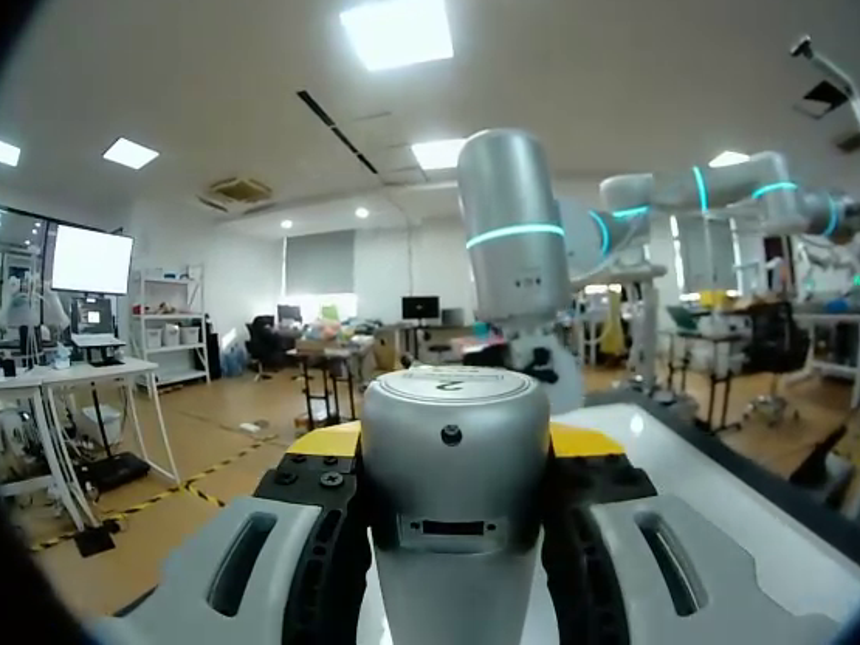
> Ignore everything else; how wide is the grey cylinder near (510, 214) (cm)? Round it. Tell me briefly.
Measured across, the grey cylinder near (510, 214) comes to 9 cm.
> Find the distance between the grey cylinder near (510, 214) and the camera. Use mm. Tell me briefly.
The z-distance from the camera to the grey cylinder near (510, 214) is 293 mm.
